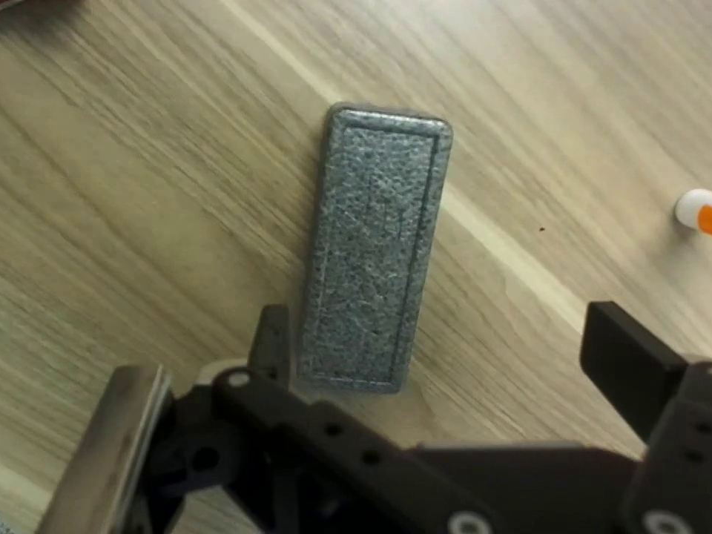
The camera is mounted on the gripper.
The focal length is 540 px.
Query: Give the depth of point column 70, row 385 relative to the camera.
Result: 28.3 cm
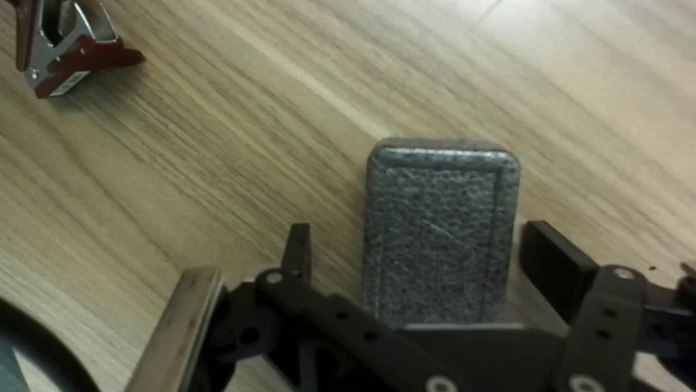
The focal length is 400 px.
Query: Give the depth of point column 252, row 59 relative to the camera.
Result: 17.3 cm
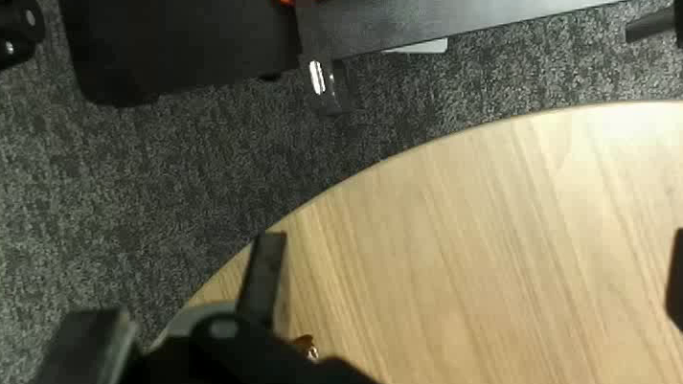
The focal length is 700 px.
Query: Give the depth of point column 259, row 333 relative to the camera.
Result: 11.3 cm
